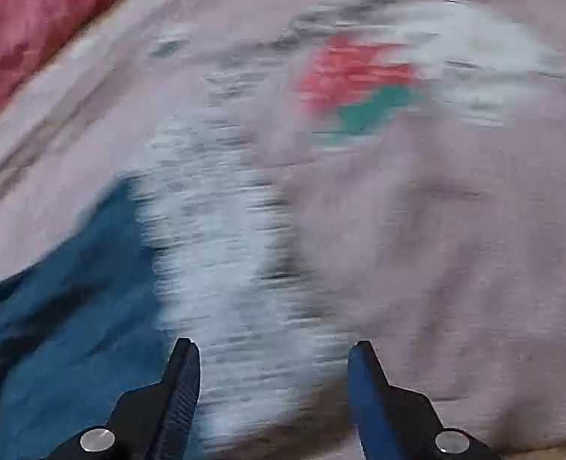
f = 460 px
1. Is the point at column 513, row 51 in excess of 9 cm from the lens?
yes
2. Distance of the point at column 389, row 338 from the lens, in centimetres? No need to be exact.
17 cm
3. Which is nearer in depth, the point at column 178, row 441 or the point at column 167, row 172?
the point at column 178, row 441
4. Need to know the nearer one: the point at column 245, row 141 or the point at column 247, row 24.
the point at column 245, row 141
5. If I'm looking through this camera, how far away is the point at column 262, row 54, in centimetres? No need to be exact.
33 cm
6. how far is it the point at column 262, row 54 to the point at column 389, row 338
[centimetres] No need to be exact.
24 cm
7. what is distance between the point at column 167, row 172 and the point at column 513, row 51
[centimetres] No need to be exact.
22 cm
